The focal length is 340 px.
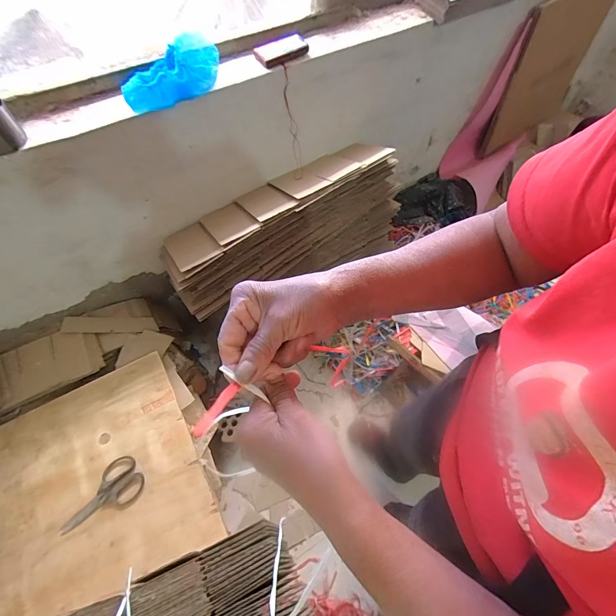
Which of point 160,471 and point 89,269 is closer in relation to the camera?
point 160,471

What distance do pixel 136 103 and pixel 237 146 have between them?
0.27 metres

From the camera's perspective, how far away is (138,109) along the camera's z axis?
69.4 centimetres

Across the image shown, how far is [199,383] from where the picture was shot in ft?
4.00

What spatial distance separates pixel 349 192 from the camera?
3.331 feet

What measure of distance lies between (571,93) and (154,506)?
260.2 cm

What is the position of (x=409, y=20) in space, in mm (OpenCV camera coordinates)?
(294, -834, 975)

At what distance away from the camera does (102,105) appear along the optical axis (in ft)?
2.25

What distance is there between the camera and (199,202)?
96.6 cm

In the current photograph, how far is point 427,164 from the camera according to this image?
1602 millimetres

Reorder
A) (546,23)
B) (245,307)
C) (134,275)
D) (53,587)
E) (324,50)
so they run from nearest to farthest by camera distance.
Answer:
(245,307)
(53,587)
(324,50)
(134,275)
(546,23)

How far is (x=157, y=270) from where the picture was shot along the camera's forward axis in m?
1.06

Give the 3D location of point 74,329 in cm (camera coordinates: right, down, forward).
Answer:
(-65.0, 6.0, 93.6)

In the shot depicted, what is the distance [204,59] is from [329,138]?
44.8cm

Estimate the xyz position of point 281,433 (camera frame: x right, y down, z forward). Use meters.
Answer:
(-0.019, 0.090, 0.241)

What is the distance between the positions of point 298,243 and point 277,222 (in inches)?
4.67

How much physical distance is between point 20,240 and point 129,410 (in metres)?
0.46

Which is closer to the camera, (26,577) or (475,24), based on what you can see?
(26,577)

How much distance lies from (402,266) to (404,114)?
1.20m

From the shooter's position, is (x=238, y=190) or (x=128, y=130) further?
(x=238, y=190)

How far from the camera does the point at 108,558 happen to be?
0.72m

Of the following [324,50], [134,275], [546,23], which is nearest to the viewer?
[324,50]

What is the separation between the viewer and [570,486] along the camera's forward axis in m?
0.17
